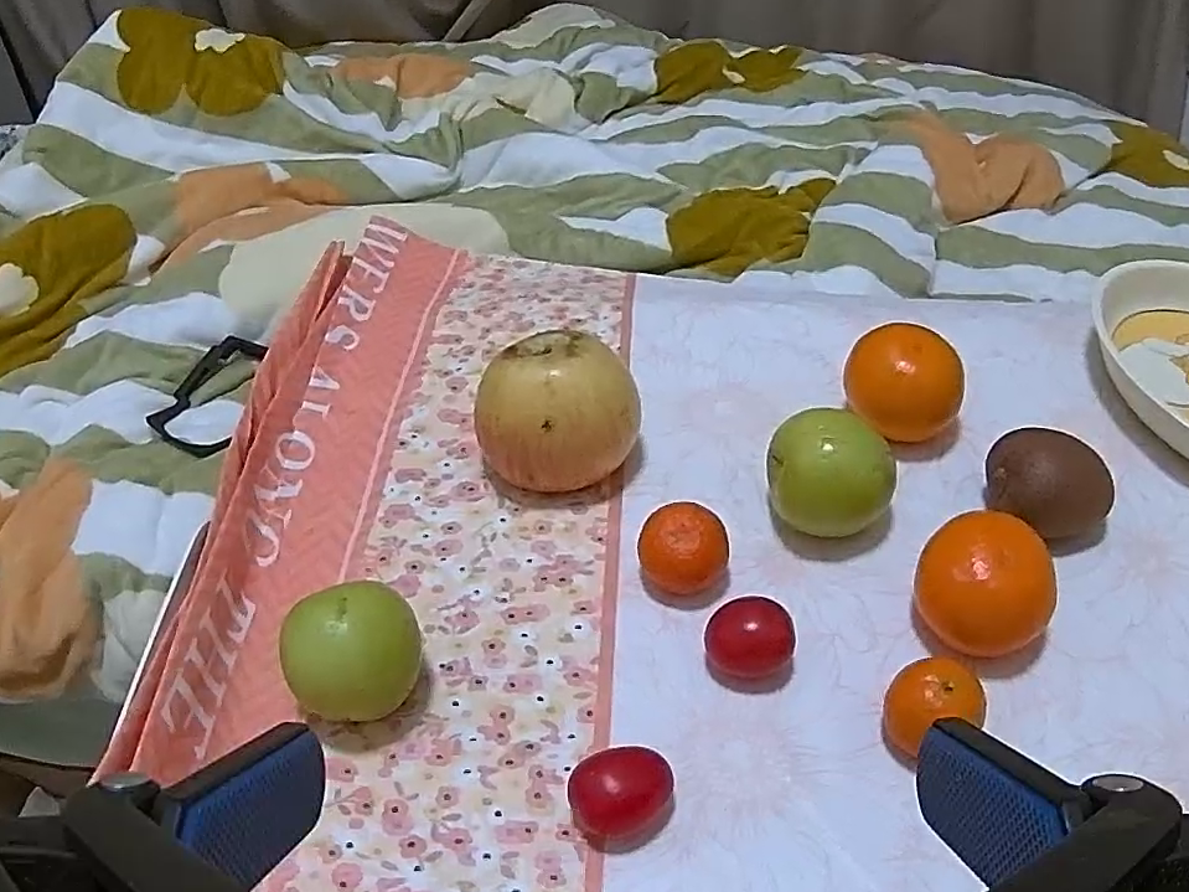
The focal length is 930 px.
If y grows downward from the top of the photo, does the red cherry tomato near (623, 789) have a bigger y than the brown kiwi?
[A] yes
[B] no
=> A
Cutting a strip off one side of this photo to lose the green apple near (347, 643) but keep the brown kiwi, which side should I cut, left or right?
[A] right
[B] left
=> B
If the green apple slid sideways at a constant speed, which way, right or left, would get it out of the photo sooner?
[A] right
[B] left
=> B
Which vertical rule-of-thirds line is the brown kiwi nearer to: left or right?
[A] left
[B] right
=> B
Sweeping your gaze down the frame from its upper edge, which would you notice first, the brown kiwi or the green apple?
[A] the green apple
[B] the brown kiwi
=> B
